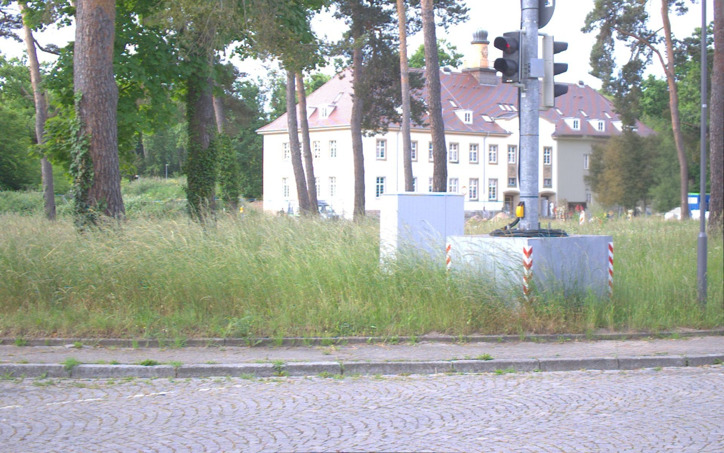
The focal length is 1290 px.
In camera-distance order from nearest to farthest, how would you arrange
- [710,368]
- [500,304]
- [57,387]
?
[57,387] → [710,368] → [500,304]

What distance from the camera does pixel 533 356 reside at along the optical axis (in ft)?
43.1

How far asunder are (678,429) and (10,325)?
768cm

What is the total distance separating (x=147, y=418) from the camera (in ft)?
31.3

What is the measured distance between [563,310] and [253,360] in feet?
11.8

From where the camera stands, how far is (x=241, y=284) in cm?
1452

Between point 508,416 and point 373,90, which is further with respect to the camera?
point 373,90

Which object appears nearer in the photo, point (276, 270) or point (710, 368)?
point (710, 368)

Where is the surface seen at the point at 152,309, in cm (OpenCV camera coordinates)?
(-226, 96, 1416)

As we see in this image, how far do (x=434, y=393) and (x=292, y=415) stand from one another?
164cm

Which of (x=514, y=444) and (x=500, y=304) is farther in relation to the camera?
(x=500, y=304)

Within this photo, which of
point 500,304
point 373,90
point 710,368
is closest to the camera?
point 710,368

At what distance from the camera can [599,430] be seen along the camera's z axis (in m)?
8.95

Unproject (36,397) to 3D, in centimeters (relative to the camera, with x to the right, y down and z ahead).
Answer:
(-279, 150, 1115)

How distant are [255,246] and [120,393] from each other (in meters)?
4.49

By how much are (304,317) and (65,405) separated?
413 cm

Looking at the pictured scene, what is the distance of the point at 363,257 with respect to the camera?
14.9 m

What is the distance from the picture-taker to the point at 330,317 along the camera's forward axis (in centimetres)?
1416

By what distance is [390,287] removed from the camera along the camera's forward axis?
14678 mm

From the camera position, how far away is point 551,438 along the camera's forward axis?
8.63 meters

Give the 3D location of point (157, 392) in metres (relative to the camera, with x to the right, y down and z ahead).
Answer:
(-1.75, 1.46, 11.16)

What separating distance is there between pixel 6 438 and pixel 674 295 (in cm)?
910

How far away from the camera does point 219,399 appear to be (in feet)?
34.4
